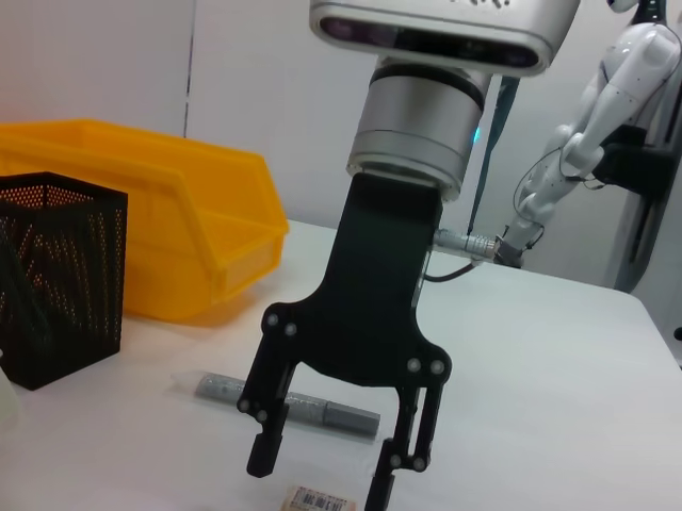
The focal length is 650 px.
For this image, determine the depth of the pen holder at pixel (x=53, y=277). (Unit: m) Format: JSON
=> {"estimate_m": 0.372}
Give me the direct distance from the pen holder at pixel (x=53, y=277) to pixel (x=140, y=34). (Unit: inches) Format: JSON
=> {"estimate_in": 17.9}
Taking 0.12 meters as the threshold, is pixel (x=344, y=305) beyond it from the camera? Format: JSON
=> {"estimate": true}
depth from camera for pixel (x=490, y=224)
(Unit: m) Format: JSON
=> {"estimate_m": 2.502}
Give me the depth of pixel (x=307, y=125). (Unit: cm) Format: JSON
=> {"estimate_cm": 86.4}
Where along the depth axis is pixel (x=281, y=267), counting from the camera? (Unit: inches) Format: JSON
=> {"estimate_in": 26.2}
